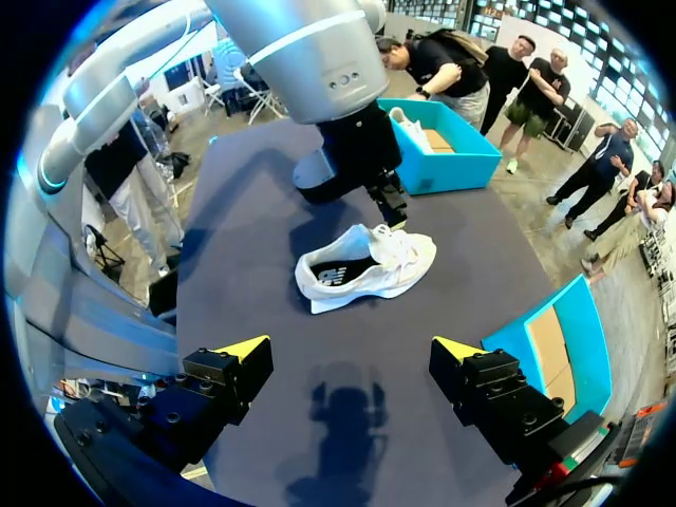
**The point at (508, 184) is how far from the camera (cm)? Digits only.**
187.8

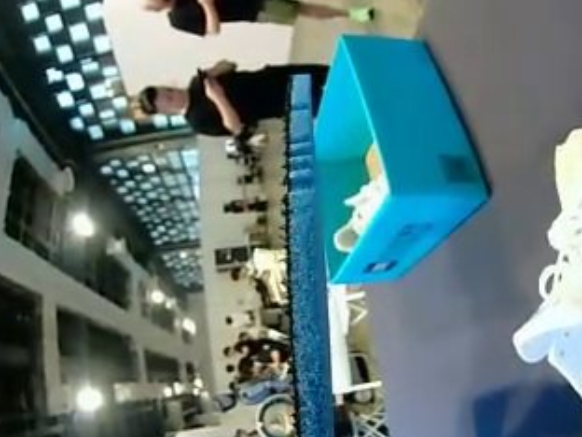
**The point at (245, 206) is how far from the camera (cm)? Digits only.**
765.6

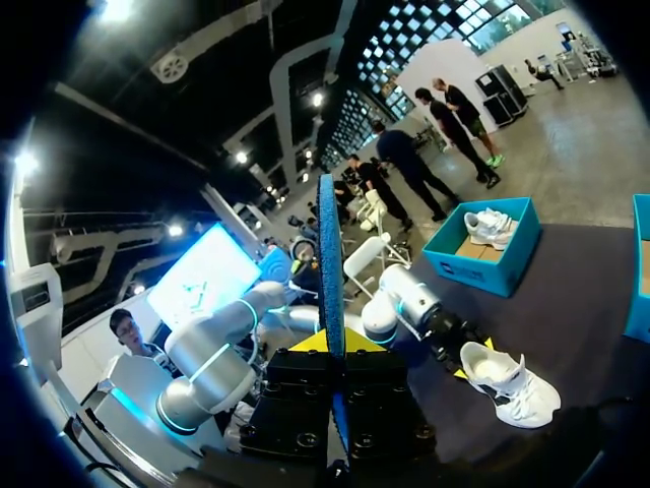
**The point at (188, 312) is how far from the camera (cm)? Digits only.**
147.5

